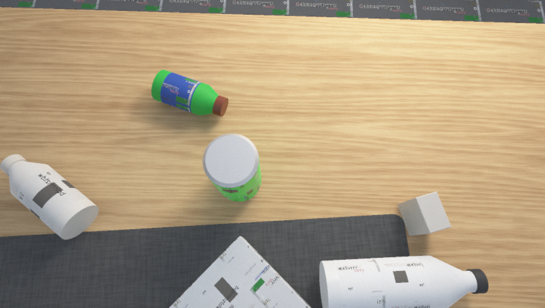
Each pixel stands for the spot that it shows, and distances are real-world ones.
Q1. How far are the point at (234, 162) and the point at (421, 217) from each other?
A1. 0.249 meters

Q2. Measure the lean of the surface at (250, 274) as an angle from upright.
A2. 90°

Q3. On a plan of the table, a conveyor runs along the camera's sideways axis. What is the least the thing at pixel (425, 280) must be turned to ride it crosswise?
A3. 87°

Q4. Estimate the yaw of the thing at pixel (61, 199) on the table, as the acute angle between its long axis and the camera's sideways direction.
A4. 37°

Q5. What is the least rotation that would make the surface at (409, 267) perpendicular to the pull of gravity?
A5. 40°

